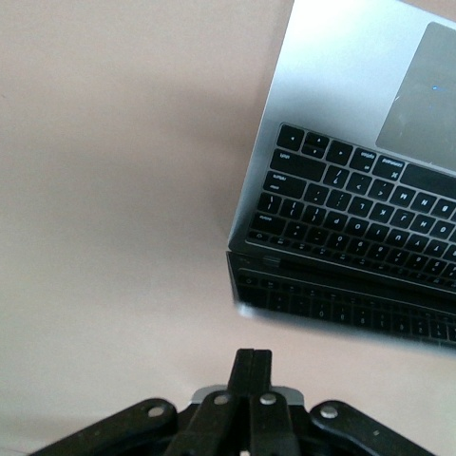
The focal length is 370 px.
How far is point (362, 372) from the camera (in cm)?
41.2
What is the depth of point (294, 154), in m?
0.27
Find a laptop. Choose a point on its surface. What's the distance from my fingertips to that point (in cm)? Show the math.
Where the fingertips would meet: pixel (253, 371), depth ~ 16.4 cm
Laptop: pixel (409, 180), depth ~ 28.6 cm
Forward = object depth - fingertip depth = 28.6 - 16.4 = 12.2 cm
Right of the fingertips ~ 11.4 cm
Down from the fingertips ~ -10.2 cm
Total distance = sqrt(forward**2 + right**2 + down**2) = sqrt(12.2**2 + 11.4**2 + (-10.2)**2) = 19.6 cm
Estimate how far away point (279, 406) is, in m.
0.11
